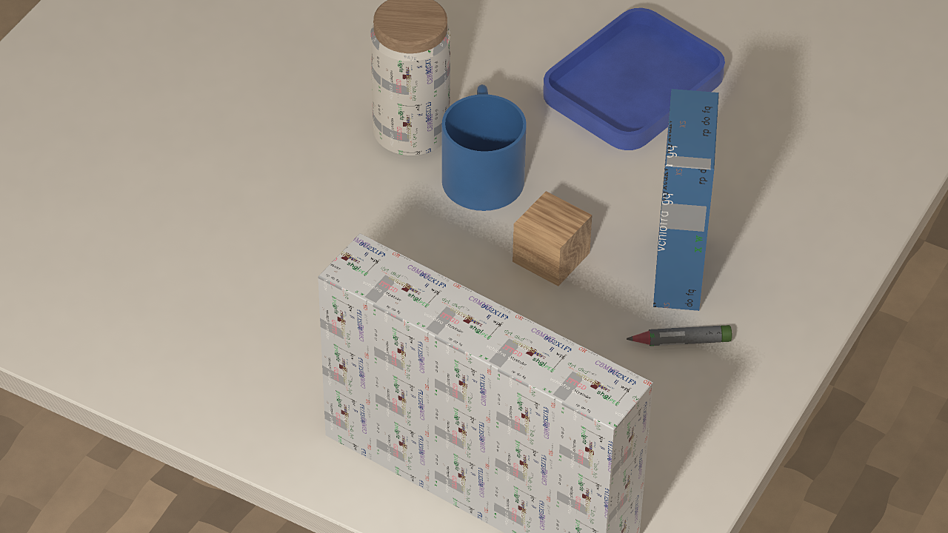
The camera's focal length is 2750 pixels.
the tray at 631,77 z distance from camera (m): 2.72
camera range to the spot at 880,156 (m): 2.65
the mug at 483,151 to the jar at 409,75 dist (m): 0.10
